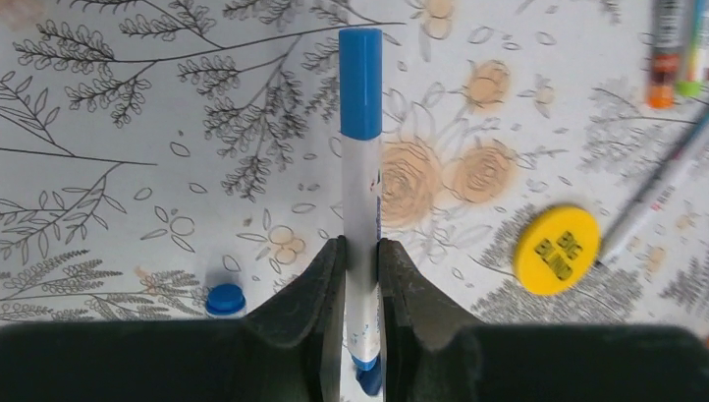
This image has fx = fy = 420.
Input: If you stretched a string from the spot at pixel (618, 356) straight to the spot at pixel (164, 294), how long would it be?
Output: Around 16.8 cm.
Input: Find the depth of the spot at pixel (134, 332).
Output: Around 3.4 cm.
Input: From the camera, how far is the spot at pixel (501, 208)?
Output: Around 19.7 cm.
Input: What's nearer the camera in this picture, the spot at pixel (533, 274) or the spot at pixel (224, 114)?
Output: The spot at pixel (224, 114).
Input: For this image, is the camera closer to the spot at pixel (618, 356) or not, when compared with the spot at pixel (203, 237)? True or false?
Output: True.
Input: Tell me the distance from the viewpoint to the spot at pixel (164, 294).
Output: Around 16.8 cm.
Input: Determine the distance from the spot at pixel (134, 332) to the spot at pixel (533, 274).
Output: Around 21.1 cm.
